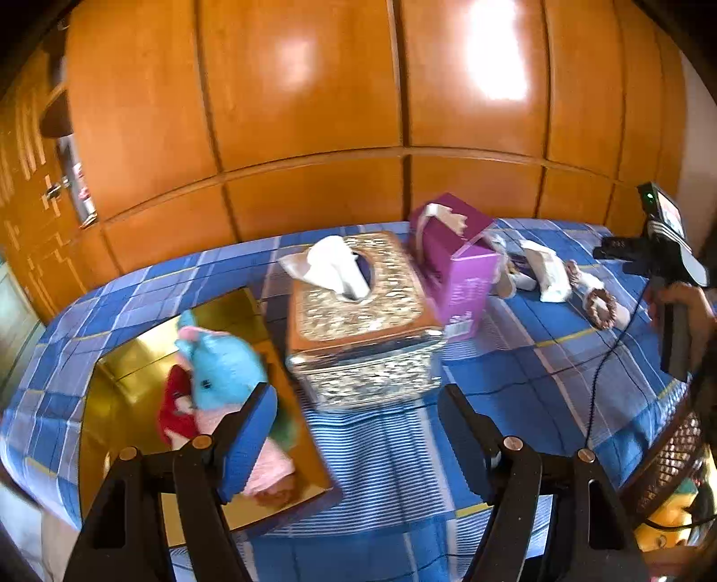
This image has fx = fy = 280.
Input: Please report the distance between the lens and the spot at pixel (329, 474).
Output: 16.2 cm
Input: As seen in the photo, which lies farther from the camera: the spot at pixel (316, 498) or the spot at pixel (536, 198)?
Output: The spot at pixel (536, 198)
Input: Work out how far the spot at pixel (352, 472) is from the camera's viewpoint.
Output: 20.9 cm
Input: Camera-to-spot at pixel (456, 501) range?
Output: 17.5 cm
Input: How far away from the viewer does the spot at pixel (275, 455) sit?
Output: 18.7 cm
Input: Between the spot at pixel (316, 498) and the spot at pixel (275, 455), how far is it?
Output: 5.3 cm
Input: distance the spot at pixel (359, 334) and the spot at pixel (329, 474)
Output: 10.1 cm
